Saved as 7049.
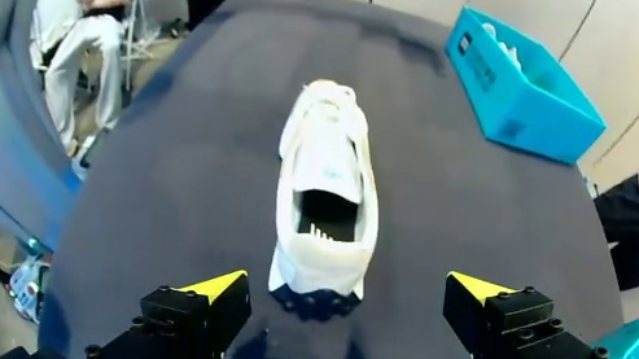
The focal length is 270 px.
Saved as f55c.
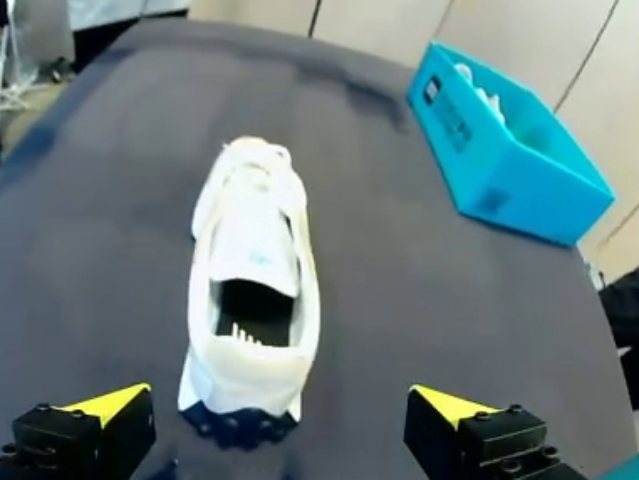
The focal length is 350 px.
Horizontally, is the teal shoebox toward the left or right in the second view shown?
right

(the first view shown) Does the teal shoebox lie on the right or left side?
right

